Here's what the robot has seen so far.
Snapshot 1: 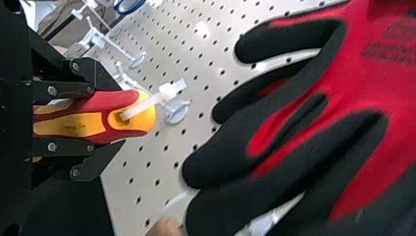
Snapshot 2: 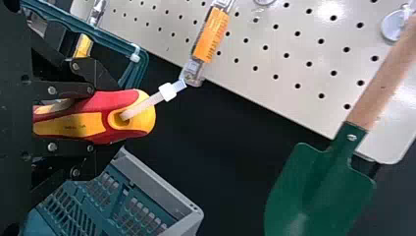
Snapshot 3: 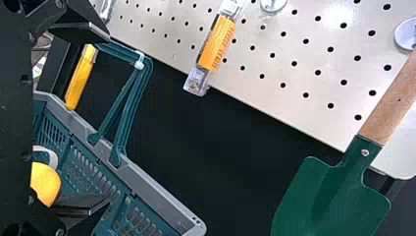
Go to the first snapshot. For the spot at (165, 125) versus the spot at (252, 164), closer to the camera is the spot at (252, 164).
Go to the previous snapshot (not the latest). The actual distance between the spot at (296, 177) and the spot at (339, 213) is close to 40 millimeters.
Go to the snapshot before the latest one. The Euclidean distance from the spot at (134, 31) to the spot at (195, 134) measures 209 millimeters.
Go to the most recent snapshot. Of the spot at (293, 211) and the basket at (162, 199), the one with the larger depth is the basket at (162, 199).
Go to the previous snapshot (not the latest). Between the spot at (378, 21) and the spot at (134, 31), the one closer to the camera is the spot at (378, 21).
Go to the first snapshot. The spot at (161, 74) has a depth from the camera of 338 millimeters.
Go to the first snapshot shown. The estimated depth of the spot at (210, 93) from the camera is 272 millimeters.
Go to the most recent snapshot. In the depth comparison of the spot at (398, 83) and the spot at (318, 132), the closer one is the spot at (398, 83).
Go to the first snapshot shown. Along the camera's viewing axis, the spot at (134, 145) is 286 millimeters out.
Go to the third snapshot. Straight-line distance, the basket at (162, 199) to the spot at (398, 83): 218 millimeters.
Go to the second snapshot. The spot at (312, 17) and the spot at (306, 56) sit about 47 millimeters from each other.
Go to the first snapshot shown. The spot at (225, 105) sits 113 millimeters from the camera.
